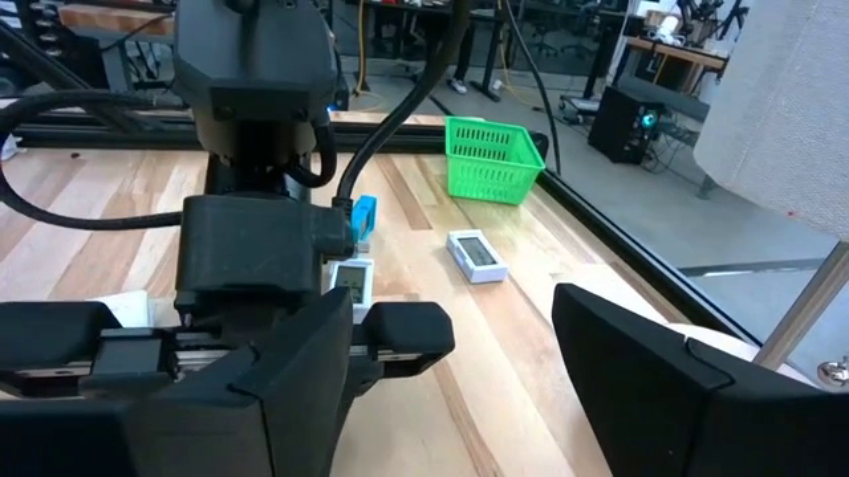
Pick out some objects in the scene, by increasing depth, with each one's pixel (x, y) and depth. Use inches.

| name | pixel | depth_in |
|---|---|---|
| white table lamp | [775, 134] | 6.1 |
| white digital thermometer | [478, 260] | 15.1 |
| green plastic basket | [487, 160] | 19.1 |
| black computer tower | [624, 126] | 122.5 |

